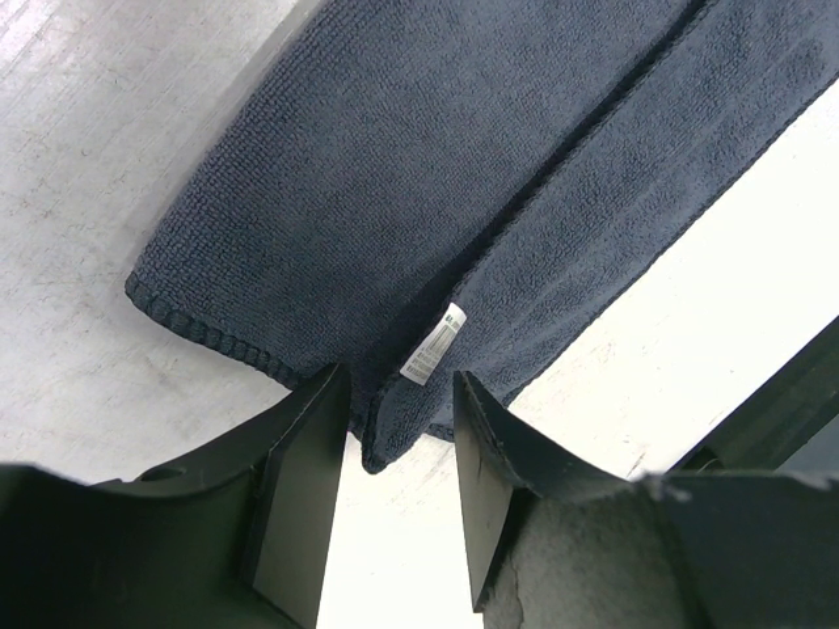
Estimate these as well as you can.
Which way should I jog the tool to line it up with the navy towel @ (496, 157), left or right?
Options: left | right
right
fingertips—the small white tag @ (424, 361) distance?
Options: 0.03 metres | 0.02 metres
0.02 metres
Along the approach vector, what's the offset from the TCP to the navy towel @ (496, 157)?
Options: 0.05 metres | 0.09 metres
0.05 metres
